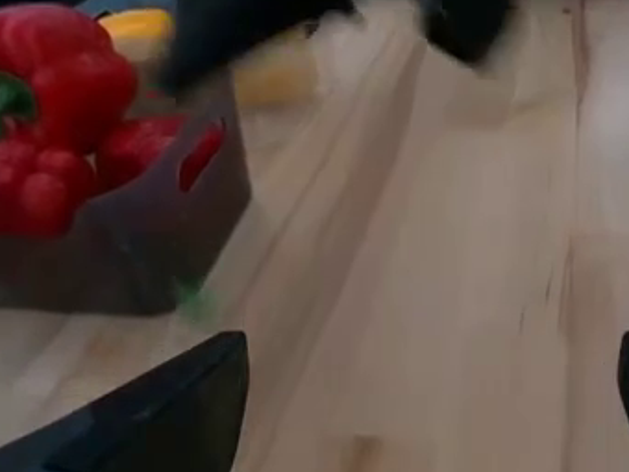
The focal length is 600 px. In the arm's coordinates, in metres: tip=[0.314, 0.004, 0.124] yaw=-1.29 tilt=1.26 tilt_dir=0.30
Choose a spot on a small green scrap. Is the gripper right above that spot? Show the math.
Small green scrap: pixel (191, 298)
Going straight down, the gripper lands: below the image
Offset right in the image ≈ -0.127 m
Offset up in the image ≈ 0.167 m
Image right, in the arm's axes = (cos(yaw), sin(yaw)) = (cos(-1.29), sin(-1.29)) = (0.277, -0.961)
Image up, in the arm's axes = (-sin(yaw), cos(yaw)) = (0.961, 0.277)
Move = offset right × image right + offset up × image up = -0.127 × (0.277, -0.961) + 0.167 × (0.961, 0.277) = (0.125, 0.168) m
Goal = tip + move = (0.314, 0.004) + (0.125, 0.168) = (0.439, 0.172) m
Distance to move = √(0.125² + 0.168²) = 0.209 m
Lined up (within 0.02 m)? 0.209 ≥ 0.02, so no
